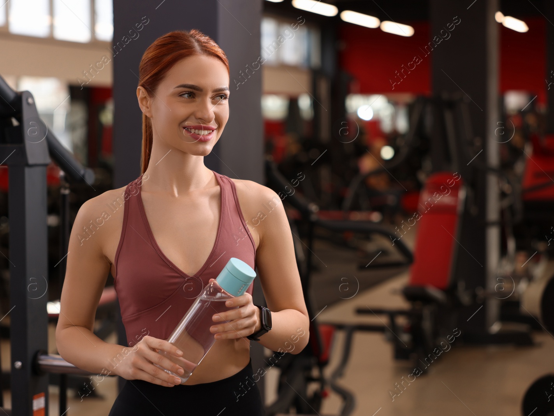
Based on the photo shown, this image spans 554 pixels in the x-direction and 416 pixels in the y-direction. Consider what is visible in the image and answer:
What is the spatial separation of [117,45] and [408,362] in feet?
10.6

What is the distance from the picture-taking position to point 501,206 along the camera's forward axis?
16.7 ft

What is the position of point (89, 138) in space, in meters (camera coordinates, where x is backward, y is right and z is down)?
(-11.76, -3.71, -1.37)

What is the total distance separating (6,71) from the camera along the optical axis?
21.6 ft

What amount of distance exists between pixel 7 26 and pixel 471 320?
5528mm

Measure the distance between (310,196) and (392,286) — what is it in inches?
108

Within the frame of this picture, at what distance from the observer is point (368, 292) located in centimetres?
625

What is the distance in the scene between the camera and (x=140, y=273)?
3.39 ft

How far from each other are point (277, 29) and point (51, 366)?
42.0 ft

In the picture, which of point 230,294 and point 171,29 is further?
point 171,29

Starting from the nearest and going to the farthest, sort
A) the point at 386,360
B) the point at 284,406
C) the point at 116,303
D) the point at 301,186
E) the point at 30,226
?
the point at 30,226, the point at 116,303, the point at 284,406, the point at 386,360, the point at 301,186

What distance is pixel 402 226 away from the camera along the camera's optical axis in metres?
10.6

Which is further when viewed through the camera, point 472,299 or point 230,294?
point 472,299

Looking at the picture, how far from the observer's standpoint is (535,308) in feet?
17.9

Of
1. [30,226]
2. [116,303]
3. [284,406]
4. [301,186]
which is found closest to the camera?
[30,226]

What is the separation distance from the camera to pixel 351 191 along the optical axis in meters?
4.56

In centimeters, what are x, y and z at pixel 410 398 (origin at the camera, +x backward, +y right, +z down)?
(-348, 78, 110)

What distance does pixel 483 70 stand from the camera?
188 inches

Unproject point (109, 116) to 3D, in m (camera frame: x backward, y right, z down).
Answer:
(-12.87, -3.63, -1.97)

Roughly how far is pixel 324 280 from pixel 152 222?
5.81m

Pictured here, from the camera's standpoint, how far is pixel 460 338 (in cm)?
451

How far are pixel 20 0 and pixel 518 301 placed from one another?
244 inches

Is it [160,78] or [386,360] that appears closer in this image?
[160,78]
